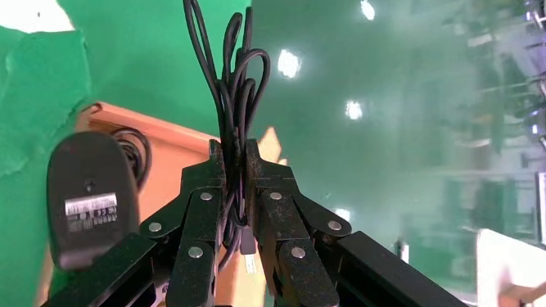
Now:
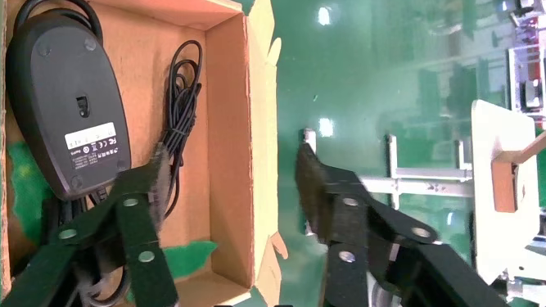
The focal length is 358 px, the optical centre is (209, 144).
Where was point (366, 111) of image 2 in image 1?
[382, 211]
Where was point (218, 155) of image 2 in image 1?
hidden
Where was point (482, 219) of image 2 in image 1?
out of view
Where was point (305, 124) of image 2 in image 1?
hidden
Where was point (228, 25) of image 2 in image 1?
hidden
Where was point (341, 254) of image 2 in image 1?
on the gripper
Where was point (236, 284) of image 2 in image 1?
out of view
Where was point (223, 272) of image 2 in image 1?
out of view
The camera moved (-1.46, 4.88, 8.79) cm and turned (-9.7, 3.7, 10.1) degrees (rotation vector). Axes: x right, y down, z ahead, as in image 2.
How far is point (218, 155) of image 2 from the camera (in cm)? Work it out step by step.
Match in image 1: hidden, so can't triangulate
Estimated depth ~ 32.6 cm
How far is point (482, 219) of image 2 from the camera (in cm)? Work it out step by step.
Match in image 1: out of view, so can't triangulate
Estimated depth ~ 112.6 cm
